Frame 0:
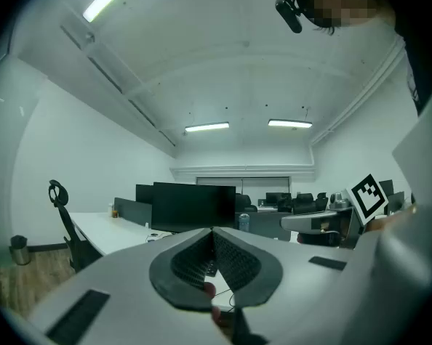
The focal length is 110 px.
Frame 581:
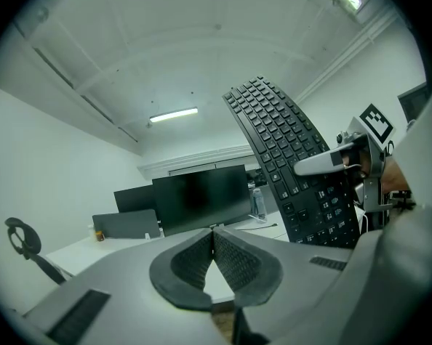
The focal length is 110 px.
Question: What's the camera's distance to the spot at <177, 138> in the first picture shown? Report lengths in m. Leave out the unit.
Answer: 4.20

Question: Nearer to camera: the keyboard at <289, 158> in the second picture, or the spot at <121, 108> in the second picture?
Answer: keyboard at <289, 158> in the second picture

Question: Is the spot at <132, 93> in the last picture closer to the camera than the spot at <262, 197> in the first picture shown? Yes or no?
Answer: yes

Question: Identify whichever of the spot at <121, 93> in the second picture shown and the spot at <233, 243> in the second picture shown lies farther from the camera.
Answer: spot at <121, 93> in the second picture shown

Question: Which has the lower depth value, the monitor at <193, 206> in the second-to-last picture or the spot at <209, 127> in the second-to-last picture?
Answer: monitor at <193, 206> in the second-to-last picture

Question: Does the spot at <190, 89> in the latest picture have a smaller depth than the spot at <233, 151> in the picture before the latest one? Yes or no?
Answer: yes

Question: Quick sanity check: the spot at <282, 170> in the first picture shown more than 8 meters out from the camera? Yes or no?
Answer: no

